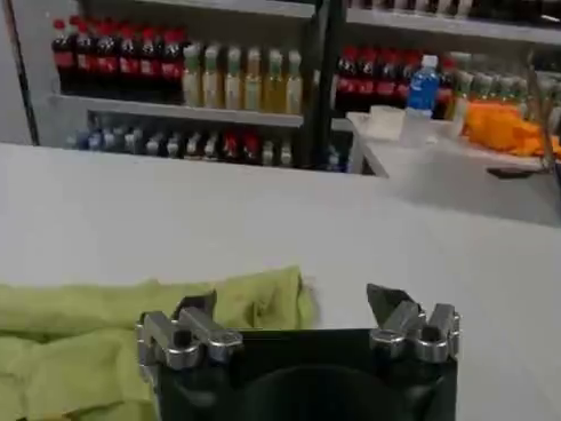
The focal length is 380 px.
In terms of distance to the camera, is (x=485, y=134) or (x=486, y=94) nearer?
(x=485, y=134)

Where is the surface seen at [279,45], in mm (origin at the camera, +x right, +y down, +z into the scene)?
(-4, -689, 1592)

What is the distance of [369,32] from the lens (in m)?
1.459

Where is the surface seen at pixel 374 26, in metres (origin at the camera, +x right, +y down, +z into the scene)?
(0.363, -0.709, 1.466)

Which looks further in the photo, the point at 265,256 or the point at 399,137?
the point at 399,137

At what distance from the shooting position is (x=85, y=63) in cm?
129.1

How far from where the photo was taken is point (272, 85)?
1.338 meters

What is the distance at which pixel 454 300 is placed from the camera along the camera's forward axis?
38.9 centimetres

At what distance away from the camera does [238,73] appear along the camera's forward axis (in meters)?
1.324

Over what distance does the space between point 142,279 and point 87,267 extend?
62mm

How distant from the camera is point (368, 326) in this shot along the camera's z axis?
34.5 centimetres

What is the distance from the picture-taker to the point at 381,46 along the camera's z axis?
1495mm

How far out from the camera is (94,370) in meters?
0.274

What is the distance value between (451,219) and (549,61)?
1.374m

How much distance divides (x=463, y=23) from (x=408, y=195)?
0.948 metres

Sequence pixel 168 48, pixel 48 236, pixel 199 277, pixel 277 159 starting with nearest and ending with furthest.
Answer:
pixel 199 277
pixel 48 236
pixel 168 48
pixel 277 159

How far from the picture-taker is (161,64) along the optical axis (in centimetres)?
130.5

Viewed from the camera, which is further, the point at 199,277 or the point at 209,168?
the point at 209,168

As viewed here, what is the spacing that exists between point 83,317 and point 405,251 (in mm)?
358

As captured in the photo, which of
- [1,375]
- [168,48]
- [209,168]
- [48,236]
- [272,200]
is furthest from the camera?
[168,48]

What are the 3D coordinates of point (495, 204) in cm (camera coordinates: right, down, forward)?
(36.8, -1.1, 64.0)

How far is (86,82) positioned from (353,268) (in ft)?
4.263

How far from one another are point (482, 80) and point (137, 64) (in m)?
1.219
